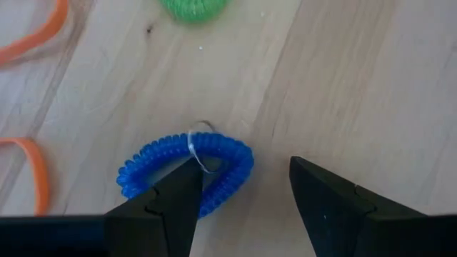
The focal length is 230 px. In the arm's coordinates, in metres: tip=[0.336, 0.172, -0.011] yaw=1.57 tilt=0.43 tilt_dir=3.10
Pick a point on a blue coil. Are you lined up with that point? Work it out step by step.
Blue coil: pixel (215, 145)
Where the gripper would land: (250, 166)
Error right in the picture: about -0.016 m
Error up in the picture: about 0.010 m
Picture right, in the arm's axes = (cos(yaw), sin(yaw)) = (cos(1.57), sin(1.57)) = (0.001, 1.000)
Picture up, in the arm's axes = (-sin(yaw), cos(yaw)) = (-1.000, 0.001)
Move = error right * picture right + error up * picture up = -0.016 * (0.001, 1.000) + 0.010 * (-1.000, 0.001) = (-0.010, -0.016) m
Goal = tip + move = (0.336, 0.172) + (-0.010, -0.016) = (0.326, 0.156) m
Length of the move = sqrt((-0.010)^2 + (-0.016)^2) = 0.019 m
Lined up (within 0.02 m)? 0.019 < 0.02, so yes
